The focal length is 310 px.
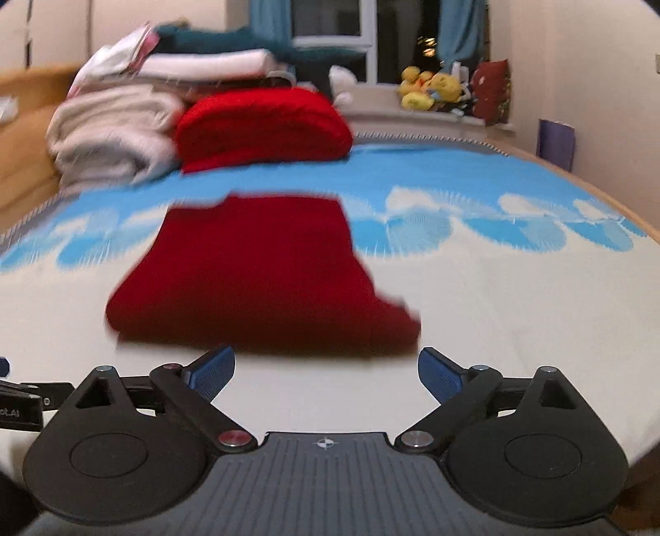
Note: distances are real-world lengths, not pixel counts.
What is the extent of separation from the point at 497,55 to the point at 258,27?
1.517 meters

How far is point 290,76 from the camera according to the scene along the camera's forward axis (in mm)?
933

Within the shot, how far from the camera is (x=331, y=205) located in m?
0.454

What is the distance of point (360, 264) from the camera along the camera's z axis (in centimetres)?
38.9

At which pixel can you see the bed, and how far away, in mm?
(515, 330), 323 mm

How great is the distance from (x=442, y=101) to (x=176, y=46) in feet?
4.434

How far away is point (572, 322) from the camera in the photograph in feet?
1.061

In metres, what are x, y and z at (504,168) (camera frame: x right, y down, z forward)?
(0.688, -0.417, 1.005)

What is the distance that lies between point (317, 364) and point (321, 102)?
0.947 meters

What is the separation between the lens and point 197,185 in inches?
33.26

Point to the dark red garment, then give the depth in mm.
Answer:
[264, 271], 307 mm

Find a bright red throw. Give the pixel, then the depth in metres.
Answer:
[264, 128], 0.894 metres

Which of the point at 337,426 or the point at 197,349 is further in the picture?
the point at 197,349

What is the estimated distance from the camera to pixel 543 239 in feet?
1.722

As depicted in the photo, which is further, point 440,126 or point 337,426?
point 440,126

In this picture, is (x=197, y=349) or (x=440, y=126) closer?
(x=197, y=349)

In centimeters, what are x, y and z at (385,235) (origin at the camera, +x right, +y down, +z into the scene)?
(10.3, -7.1, 53.7)

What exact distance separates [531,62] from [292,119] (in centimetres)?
143.1

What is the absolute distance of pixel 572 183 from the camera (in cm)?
87.0

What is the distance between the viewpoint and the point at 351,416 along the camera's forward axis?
0.251 meters
